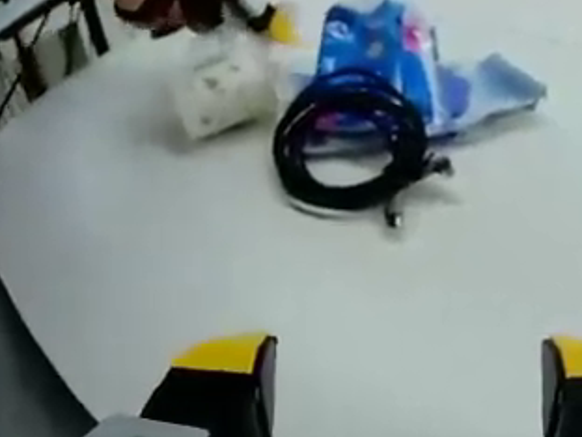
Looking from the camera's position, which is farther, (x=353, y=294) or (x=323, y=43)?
(x=323, y=43)

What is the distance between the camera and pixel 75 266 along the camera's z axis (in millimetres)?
271

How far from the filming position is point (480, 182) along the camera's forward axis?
9.83 inches

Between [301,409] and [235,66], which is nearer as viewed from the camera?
[301,409]

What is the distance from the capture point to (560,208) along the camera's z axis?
21.6 centimetres

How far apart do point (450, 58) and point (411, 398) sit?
0.358 meters

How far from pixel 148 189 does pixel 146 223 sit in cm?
3.9

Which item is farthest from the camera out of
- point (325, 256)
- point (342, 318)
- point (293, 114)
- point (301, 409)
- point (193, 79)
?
point (193, 79)

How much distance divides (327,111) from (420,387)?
0.657 ft

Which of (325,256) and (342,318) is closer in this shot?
(342,318)

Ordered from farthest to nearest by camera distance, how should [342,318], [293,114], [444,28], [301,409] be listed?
[444,28], [293,114], [342,318], [301,409]

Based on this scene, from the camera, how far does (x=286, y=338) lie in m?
0.205

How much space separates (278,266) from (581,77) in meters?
0.364

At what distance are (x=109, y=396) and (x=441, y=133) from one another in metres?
0.291

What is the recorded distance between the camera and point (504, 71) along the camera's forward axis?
0.305 m

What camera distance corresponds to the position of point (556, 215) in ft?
0.702

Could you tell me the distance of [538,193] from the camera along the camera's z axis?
23.0cm

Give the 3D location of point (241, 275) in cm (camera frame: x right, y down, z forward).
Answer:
(-3.1, 3.5, 23.9)

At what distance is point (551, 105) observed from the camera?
29.2cm

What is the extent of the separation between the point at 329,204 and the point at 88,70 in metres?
0.534

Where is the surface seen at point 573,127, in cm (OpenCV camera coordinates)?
(23.7, -7.2, 26.5)

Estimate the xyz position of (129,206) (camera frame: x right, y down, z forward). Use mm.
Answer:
(-133, -5, 305)

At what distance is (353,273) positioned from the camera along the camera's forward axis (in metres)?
0.224
